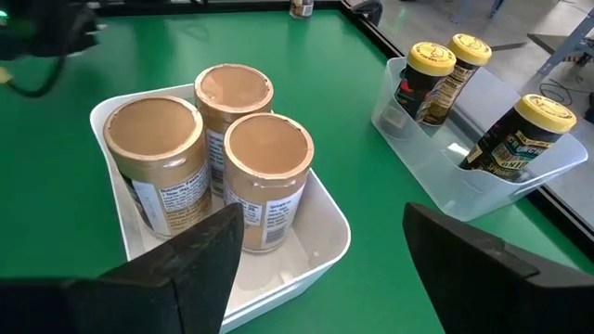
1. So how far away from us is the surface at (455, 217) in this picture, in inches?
12.7
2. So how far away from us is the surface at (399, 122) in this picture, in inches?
14.1
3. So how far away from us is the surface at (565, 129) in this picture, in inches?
10.7
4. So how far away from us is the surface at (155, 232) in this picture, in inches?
9.5
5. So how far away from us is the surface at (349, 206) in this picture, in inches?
12.4
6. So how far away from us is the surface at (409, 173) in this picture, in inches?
14.1
